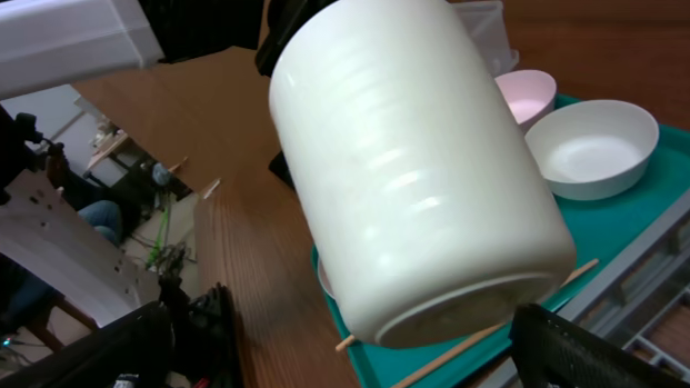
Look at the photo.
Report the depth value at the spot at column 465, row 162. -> Approximately 8.0 centimetres.
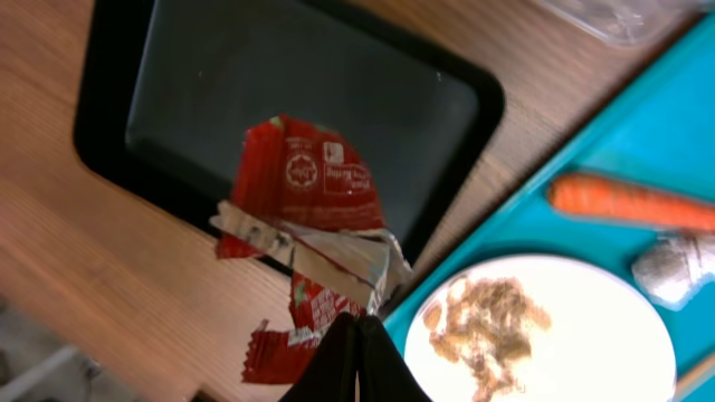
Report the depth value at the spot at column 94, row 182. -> Approximately 33.0 centimetres.
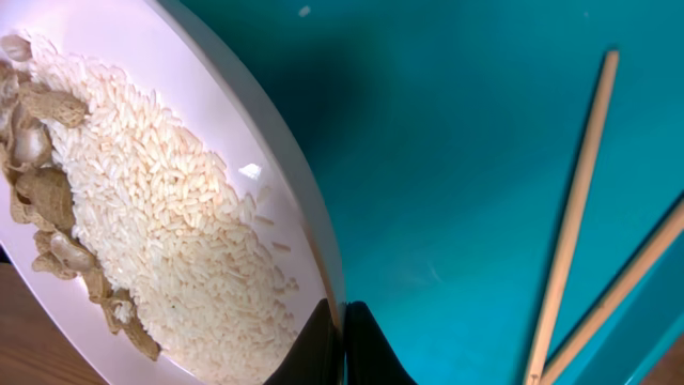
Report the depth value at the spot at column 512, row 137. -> Approximately 16.1 centimetres.
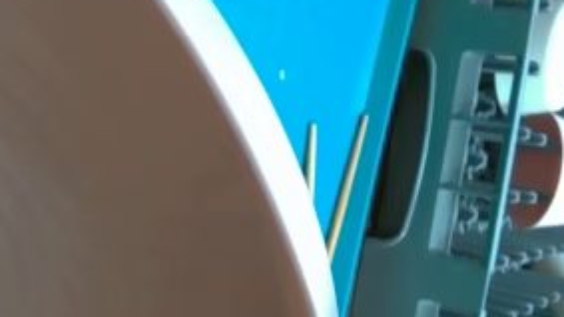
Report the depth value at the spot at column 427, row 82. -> Approximately 49.1 centimetres.
